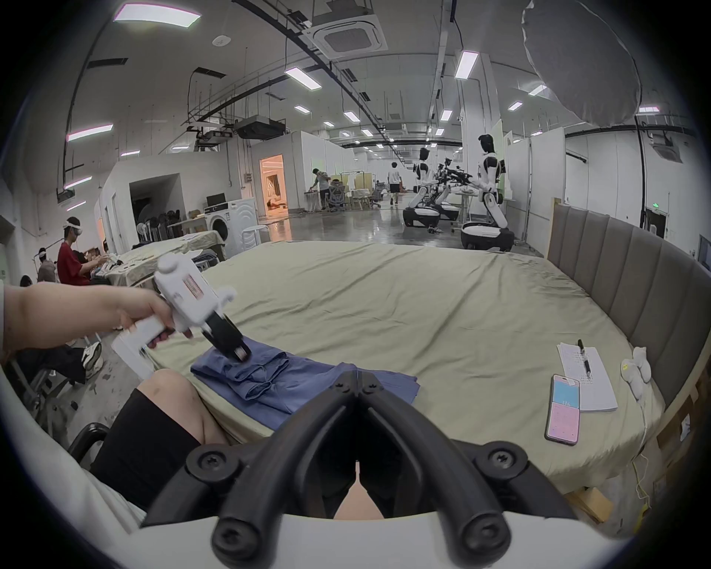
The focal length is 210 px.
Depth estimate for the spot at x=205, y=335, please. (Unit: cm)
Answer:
29.4 centimetres
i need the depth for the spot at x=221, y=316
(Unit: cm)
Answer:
31.0 centimetres
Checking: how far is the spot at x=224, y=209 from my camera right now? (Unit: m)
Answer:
2.431 metres
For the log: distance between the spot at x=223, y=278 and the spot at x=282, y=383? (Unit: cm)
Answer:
78.7 centimetres
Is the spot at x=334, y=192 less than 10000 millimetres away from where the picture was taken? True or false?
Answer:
true
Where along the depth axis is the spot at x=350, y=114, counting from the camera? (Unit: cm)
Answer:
608.5 centimetres
